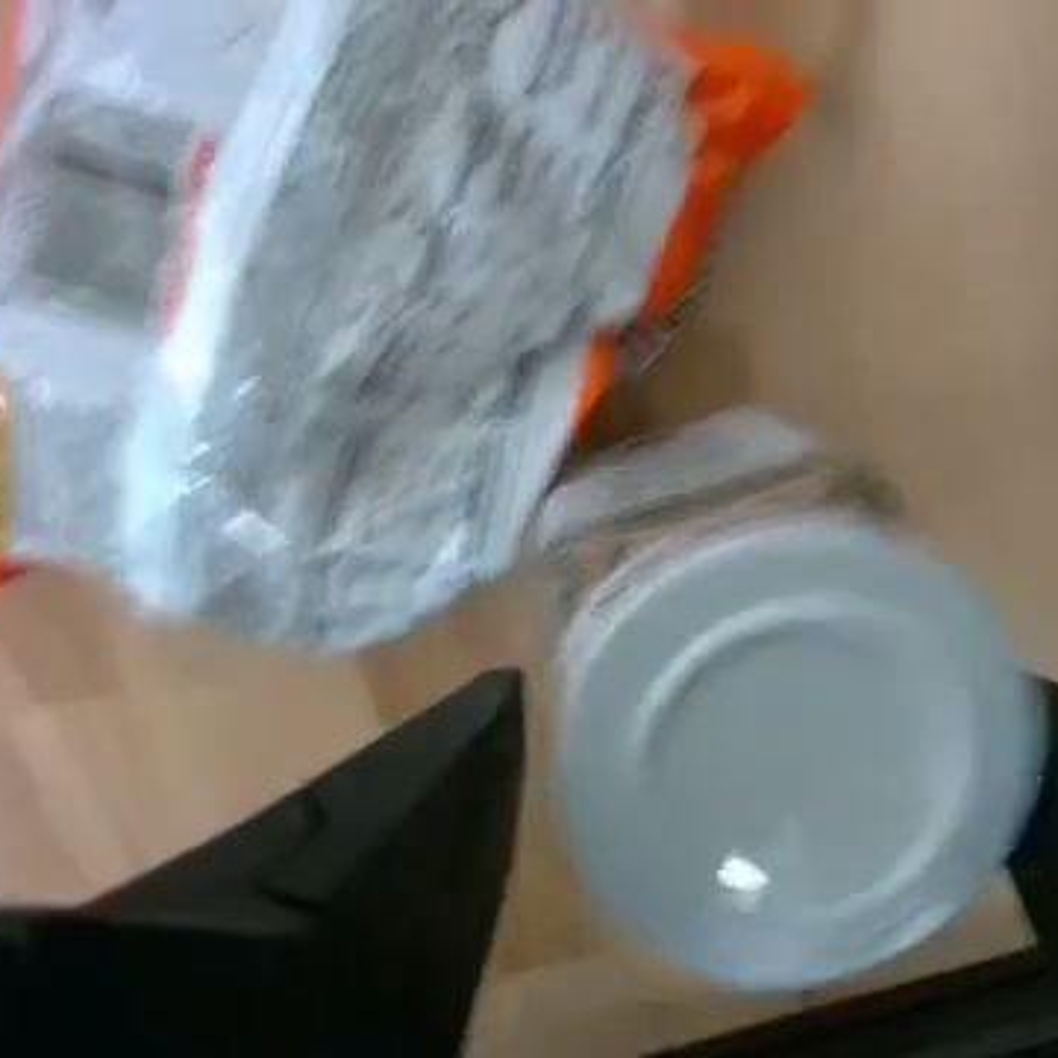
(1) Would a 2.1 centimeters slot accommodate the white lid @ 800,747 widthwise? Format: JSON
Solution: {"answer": false}
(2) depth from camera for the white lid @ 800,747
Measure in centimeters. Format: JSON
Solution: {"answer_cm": 8.0}
